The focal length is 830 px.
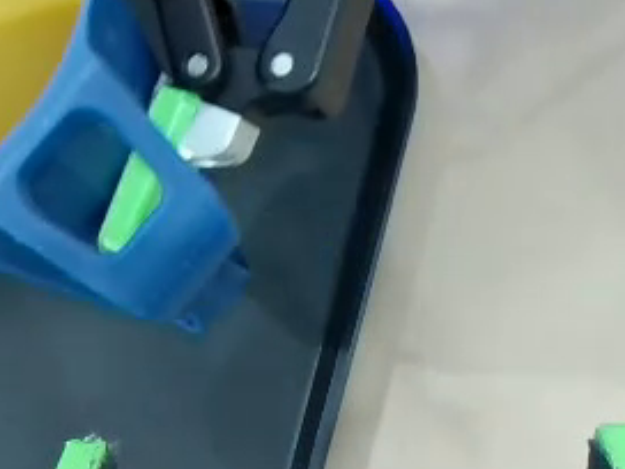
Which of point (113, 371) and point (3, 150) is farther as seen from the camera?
point (113, 371)

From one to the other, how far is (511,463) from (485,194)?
9.7 cm

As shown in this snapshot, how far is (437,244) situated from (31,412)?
0.177 m

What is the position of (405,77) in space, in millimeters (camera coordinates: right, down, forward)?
(34, -58, 300)

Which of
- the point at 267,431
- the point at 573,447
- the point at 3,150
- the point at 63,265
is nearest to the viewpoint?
the point at 3,150

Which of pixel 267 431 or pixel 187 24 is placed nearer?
pixel 187 24

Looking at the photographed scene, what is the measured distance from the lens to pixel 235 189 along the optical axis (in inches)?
12.54

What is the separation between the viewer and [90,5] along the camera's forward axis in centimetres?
14.7

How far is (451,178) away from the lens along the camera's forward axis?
0.302 meters

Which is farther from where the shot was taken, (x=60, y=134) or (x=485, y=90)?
(x=485, y=90)

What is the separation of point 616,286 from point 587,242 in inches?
0.75

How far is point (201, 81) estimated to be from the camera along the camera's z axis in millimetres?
175

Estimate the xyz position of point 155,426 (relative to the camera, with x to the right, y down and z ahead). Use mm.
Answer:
(-60, 73, 308)

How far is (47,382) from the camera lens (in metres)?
0.324

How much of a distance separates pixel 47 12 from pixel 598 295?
0.662 ft

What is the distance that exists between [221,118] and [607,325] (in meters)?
0.167

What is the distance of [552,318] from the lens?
0.926ft

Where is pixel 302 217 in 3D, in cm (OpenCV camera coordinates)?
(-0.4, -0.6, 30.9)

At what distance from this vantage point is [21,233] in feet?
0.485

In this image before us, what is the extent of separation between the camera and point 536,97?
11.77 inches

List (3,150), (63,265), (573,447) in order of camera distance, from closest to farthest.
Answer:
(3,150), (63,265), (573,447)

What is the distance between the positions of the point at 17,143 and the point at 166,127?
4.5 cm

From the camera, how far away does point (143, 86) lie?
17.1cm
